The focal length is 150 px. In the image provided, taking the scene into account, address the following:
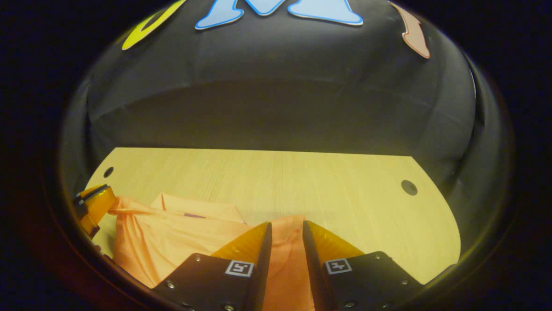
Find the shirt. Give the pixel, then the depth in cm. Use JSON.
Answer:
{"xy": [172, 236], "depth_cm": 14.9}

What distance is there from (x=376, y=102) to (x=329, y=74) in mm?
134

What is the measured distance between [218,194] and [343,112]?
30.9 centimetres

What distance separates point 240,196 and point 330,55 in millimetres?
340

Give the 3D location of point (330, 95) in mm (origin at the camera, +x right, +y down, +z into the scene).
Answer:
(109, -139, 265)

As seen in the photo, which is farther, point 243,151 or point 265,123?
point 243,151

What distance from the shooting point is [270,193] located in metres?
0.24

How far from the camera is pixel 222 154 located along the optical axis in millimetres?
334

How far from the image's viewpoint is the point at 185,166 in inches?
11.53

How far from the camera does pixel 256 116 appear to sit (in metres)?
0.30

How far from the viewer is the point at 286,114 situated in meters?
0.29

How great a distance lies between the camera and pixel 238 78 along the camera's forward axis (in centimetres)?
24.7

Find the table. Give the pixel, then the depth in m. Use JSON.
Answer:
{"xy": [312, 184], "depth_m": 0.263}

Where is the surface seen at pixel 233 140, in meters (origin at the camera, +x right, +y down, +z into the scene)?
(-0.099, -0.039, 0.337)

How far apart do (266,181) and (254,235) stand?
0.16 metres

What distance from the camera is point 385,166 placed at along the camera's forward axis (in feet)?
1.01

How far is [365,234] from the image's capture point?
0.17m

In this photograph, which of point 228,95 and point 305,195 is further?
point 228,95

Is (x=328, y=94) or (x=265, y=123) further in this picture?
(x=265, y=123)
